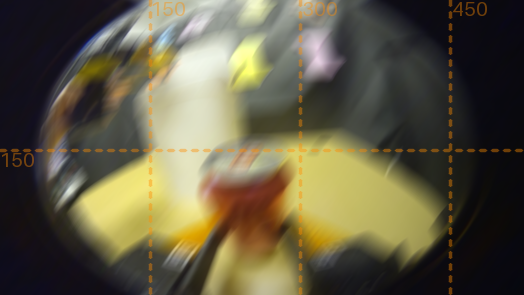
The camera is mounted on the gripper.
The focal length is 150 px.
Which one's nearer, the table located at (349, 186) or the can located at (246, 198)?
can
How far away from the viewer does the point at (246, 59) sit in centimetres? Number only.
64.0
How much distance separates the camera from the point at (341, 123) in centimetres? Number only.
65.3
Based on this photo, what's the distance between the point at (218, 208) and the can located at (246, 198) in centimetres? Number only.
2.3
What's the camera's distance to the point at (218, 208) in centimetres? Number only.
8.1
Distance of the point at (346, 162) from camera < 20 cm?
No.
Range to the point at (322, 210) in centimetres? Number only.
21.9
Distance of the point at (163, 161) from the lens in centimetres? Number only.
24.5
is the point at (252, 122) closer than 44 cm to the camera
No.
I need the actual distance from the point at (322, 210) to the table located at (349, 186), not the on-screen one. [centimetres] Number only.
10.4
